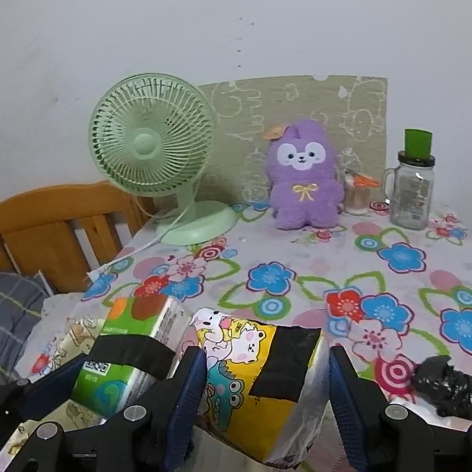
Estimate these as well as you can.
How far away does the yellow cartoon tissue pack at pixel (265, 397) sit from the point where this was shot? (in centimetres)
10.0 centimetres
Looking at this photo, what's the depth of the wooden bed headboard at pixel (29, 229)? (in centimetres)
77.0 centimetres
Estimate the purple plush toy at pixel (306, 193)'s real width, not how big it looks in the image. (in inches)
4.9 inches
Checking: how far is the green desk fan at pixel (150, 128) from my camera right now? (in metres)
0.398 metres
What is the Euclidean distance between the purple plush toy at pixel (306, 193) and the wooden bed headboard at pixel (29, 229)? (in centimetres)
87.8 centimetres
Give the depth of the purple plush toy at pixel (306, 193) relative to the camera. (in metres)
0.534 metres
